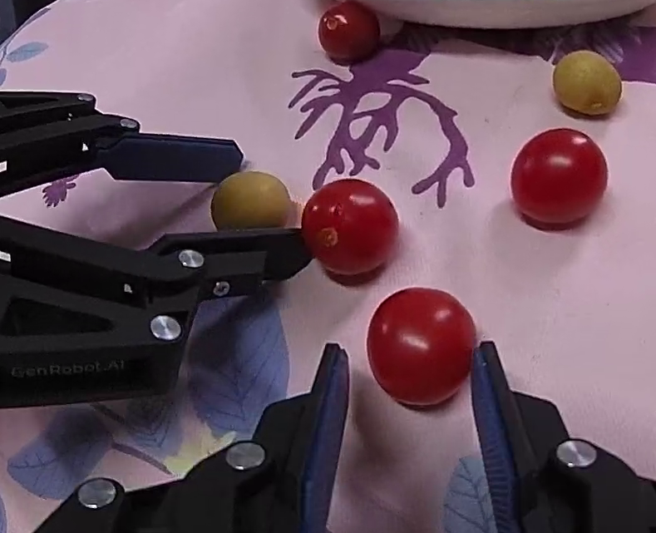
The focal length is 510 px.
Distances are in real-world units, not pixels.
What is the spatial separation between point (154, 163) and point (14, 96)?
0.062m

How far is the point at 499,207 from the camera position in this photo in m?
0.163

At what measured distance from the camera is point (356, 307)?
0.512ft

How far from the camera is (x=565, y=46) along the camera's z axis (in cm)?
20.6

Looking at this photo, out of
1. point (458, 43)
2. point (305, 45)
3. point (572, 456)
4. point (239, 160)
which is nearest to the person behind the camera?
point (572, 456)

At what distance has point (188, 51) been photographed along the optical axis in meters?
0.280

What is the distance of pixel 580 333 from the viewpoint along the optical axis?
13.1cm

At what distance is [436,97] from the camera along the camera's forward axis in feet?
0.664

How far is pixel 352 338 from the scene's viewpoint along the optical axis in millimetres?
150

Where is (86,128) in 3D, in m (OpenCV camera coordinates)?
(-0.086, -0.046, 0.160)

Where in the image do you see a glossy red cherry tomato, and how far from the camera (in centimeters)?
(420, 345), 12.1 centimeters

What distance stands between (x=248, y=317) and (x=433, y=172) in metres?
0.082

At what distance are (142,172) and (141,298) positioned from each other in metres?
0.076

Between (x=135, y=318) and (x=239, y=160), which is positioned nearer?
(x=135, y=318)

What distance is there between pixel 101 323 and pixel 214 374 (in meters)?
0.057

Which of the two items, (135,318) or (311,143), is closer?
(135,318)

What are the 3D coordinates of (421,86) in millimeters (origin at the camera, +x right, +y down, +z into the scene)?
(39, -78, 209)

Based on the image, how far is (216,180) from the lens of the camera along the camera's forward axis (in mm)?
199
